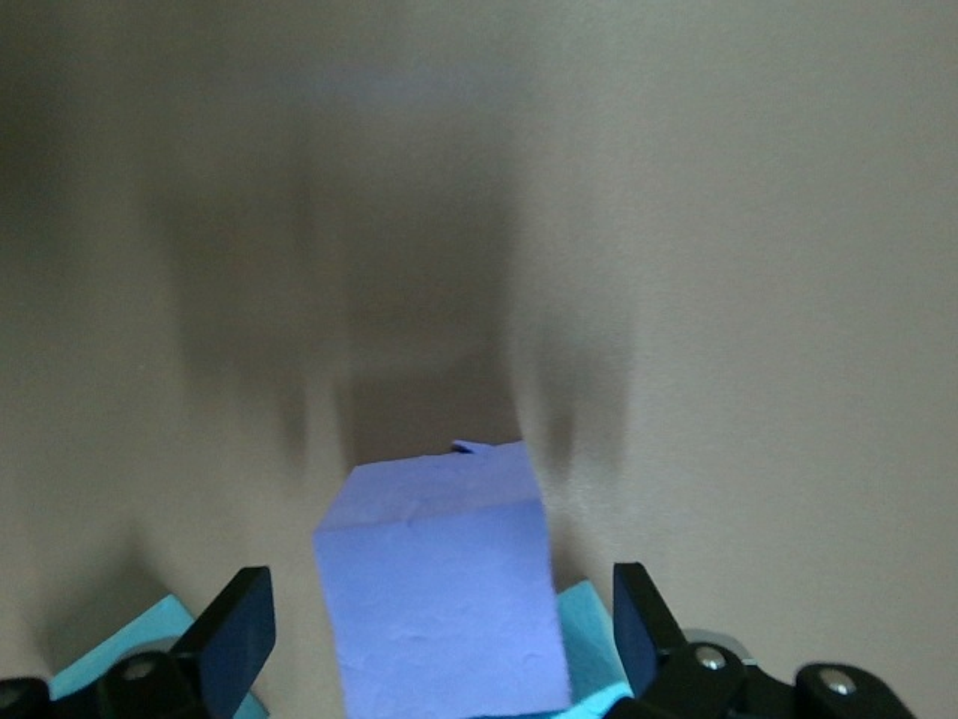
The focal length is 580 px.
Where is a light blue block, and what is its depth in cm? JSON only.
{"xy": [168, 617], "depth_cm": 20.0}
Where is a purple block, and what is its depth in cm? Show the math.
Position in the image: (430, 545)
Edge pixels: (327, 603), (549, 571)
Size in pixels = √((549 − 327)² + (603 − 571)²) = 224 px
True size ≈ 5.9 cm
Distance from the camera = focal length × true size ÷ size in pixels = 580 × 5.9 ÷ 224 = 15.3 cm
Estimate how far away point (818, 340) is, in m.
0.200
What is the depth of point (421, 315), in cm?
19.9
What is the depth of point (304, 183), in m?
0.194
